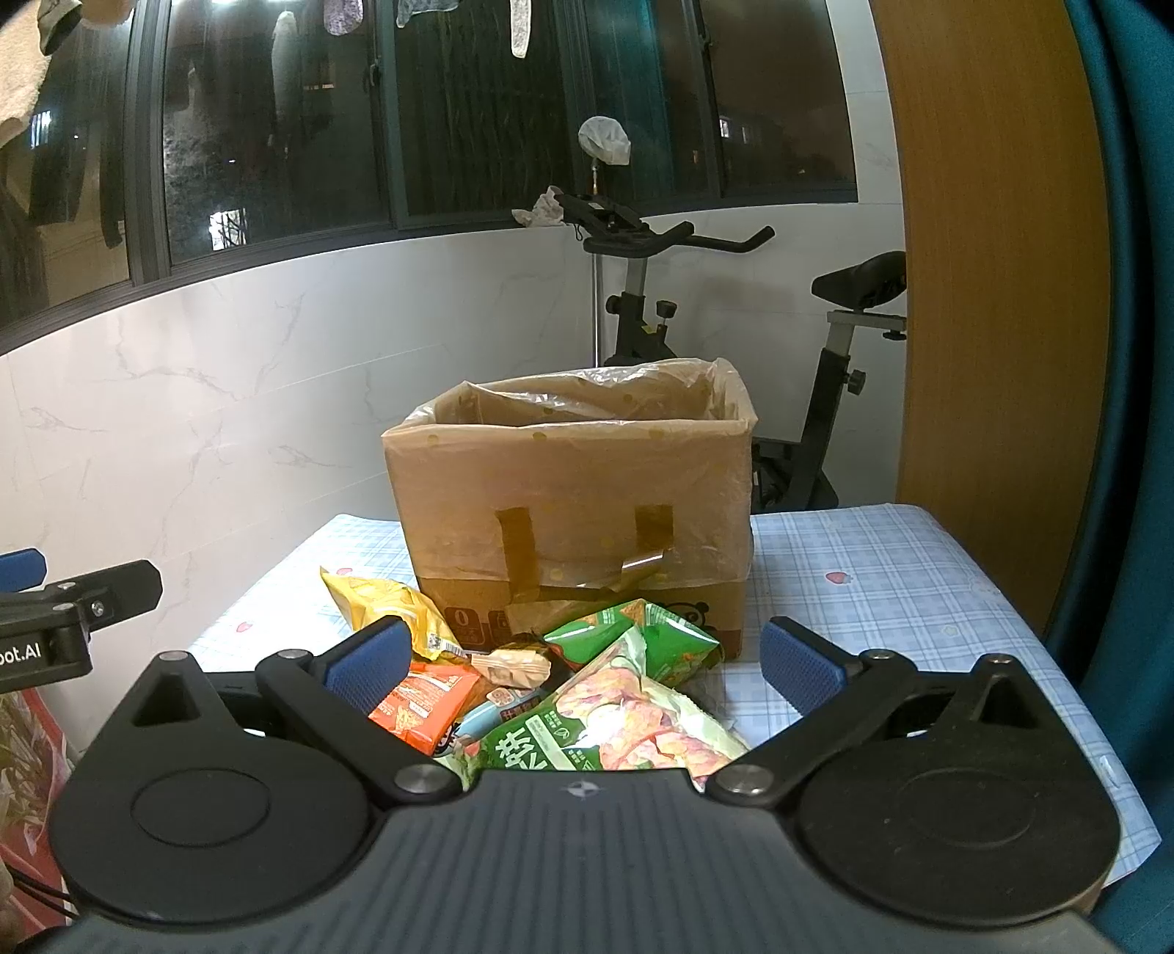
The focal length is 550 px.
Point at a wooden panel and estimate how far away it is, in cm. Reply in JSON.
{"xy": [991, 294], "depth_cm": 50.0}
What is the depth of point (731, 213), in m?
1.321
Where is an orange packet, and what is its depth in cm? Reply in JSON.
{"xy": [423, 698], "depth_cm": 35.2}
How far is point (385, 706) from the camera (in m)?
0.339
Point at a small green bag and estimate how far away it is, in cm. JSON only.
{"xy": [675, 649], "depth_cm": 34.6}
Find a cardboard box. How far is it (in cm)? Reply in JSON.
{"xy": [580, 514], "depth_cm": 41.0}
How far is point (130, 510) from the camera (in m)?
0.936
